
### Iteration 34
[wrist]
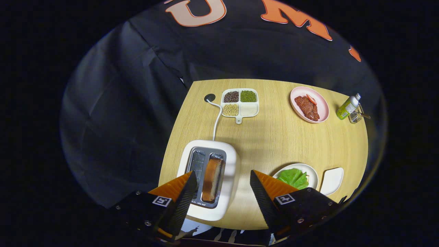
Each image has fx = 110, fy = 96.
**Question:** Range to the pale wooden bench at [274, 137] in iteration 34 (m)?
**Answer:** roughly 0.387 m


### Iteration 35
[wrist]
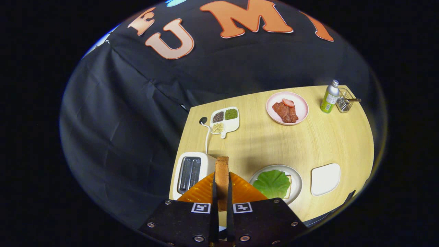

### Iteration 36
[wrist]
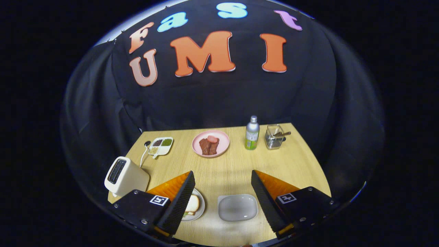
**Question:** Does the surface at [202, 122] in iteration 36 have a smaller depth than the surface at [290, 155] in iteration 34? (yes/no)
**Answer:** no

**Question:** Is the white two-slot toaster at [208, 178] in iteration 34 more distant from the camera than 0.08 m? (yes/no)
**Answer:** yes

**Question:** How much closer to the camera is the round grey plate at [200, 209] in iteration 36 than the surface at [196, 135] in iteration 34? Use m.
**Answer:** 0.168 m

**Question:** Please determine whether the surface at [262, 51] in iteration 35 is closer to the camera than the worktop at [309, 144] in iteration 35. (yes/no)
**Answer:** no

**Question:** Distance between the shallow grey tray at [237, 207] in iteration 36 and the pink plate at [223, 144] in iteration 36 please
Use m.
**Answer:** roughly 0.388 m

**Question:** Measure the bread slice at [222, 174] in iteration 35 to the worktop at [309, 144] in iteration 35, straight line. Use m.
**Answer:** roughly 0.421 m

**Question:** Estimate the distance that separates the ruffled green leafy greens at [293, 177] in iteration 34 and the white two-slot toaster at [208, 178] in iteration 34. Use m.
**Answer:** roughly 0.295 m

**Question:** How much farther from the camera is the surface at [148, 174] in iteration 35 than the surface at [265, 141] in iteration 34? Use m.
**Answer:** 0.302 m

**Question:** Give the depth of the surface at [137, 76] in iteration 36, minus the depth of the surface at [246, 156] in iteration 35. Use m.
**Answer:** 0.167 m

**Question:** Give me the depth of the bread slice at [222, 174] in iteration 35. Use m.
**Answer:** roughly 0.120 m

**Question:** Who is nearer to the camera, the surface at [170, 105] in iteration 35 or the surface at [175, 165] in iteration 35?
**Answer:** the surface at [175, 165] in iteration 35

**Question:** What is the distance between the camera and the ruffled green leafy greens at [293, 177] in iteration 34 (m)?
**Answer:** roughly 0.279 m

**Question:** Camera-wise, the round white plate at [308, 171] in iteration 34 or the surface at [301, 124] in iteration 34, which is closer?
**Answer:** the round white plate at [308, 171] in iteration 34

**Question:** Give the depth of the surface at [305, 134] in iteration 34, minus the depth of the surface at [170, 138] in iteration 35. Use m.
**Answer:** -0.648 m

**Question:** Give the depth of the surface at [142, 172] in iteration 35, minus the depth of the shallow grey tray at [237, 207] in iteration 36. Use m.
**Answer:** 0.340 m

